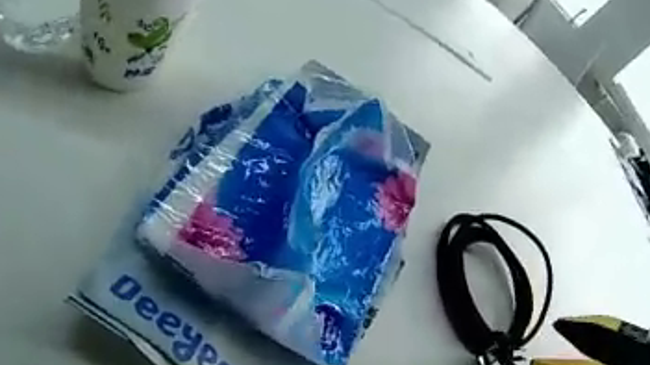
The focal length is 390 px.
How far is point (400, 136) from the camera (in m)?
0.228
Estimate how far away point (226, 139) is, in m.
0.185
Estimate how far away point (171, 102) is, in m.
0.205
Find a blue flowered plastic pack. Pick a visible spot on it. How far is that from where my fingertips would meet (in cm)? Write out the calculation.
Where the fingertips would meet: at (294, 355), depth ≈ 12.4 cm
Blue flowered plastic pack: at (284, 202), depth ≈ 17.6 cm
Forward = object depth - fingertip depth = 17.6 - 12.4 = 5.2 cm
Right of the fingertips ≈ -0.5 cm
Down from the fingertips ≈ -5.1 cm
Distance = √(forward² + right² + down²) = √(5.2² + (-0.5)² + (-5.1)²) = 7.3 cm
